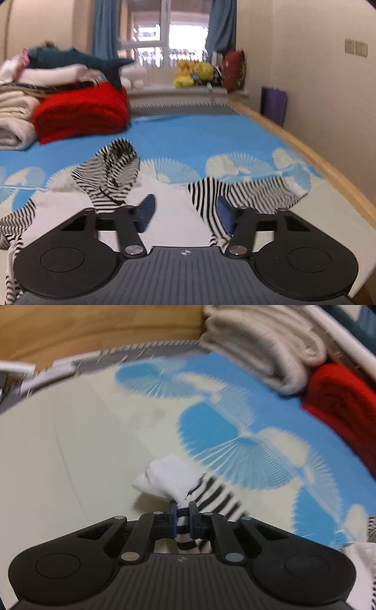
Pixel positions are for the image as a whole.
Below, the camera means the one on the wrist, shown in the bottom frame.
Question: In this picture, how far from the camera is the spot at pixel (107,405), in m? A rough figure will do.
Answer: around 0.37 meters

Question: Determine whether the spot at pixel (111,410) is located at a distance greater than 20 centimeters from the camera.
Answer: yes

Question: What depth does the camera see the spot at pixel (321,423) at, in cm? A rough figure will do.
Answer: around 54 centimeters

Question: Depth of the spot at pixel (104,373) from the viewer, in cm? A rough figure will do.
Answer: around 47 centimeters

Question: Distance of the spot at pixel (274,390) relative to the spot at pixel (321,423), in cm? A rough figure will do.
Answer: around 23 centimeters

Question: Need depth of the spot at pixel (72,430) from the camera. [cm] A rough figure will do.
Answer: around 30 centimeters

